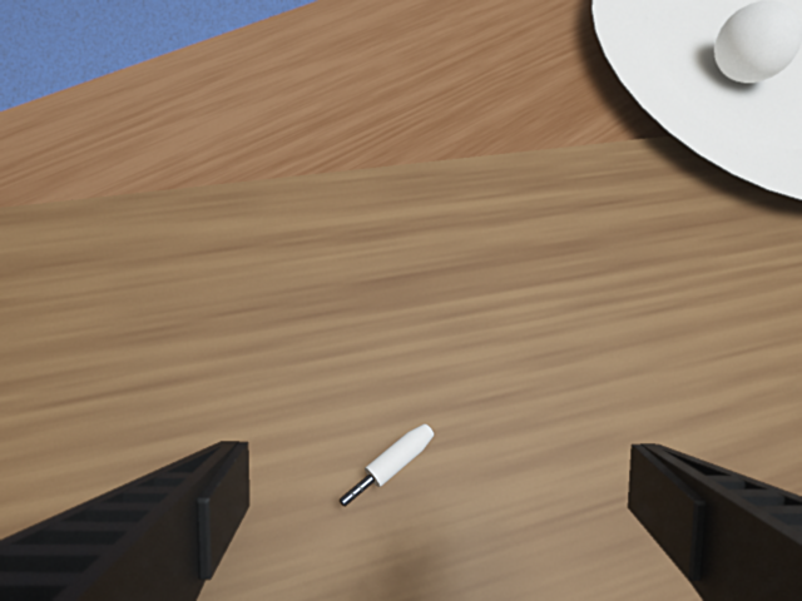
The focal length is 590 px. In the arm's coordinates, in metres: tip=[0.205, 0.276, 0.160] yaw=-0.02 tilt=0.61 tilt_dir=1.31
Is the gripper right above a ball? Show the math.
Ball: pixel (758, 41)
Going straight down, the gripper lands at: (378, 523)
Offset right in the picture ≈ 0.195 m
Offset up in the picture ≈ 0.246 m
Picture right, in the arm's axes = (cos(yaw), sin(yaw)) = (cos(-0.02), sin(-0.02)) = (1.000, -0.020)
Picture up, in the arm's axes = (-sin(yaw), cos(yaw)) = (0.020, 1.000)
Move = offset right × picture right + offset up × picture up = 0.195 × (1.000, -0.020) + 0.246 × (0.020, 1.000) = (0.200, 0.242) m
Target = tip + move = (0.205, 0.276) + (0.200, 0.242) = (0.405, 0.518) m
Length of the move = √(0.200² + 0.242²) = 0.314 m
Lined up (within 0.02 m)? 0.314 ≥ 0.02, so no
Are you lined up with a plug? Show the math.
Plug: pixel (391, 461)
Going straight down, the gripper lands at: (378, 523)
Offset right in the picture ≈ 0.003 m
Offset up in the picture ≈ 0.020 m
Picture right, in the arm's axes = (cos(yaw), sin(yaw)) = (cos(-0.02), sin(-0.02)) = (1.000, -0.020)
Picture up, in the arm's axes = (-sin(yaw), cos(yaw)) = (0.020, 1.000)
Move = offset right × picture right + offset up × picture up = 0.003 × (1.000, -0.020) + 0.020 × (0.020, 1.000) = (0.003, 0.020) m
Target = tip + move = (0.205, 0.276) + (0.003, 0.020) = (0.208, 0.296) m
Length of the move = √(0.003² + 0.020²) = 0.02022 m
Lined up (within 0.02 m)? 0.02022 ≥ 0.02, so no
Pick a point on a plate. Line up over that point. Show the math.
Plate: pixel (701, 92)
Going straight down, the gripper lands at: (378, 523)
Offset right in the picture ≈ 0.181 m
Offset up in the picture ≈ 0.240 m
Picture right, in the arm's axes = (cos(yaw), sin(yaw)) = (cos(-0.02), sin(-0.02)) = (1.000, -0.020)
Picture up, in the arm's axes = (-sin(yaw), cos(yaw)) = (0.020, 1.000)
Move = offset right × picture right + offset up × picture up = 0.181 × (1.000, -0.020) + 0.240 × (0.020, 1.000) = (0.186, 0.236) m
Target = tip + move = (0.205, 0.276) + (0.186, 0.236) = (0.391, 0.512) m
Length of the move = √(0.186² + 0.236²) = 0.300 m
Lined up before moving (within 0.02 m)? 0.300 ≥ 0.02, so no
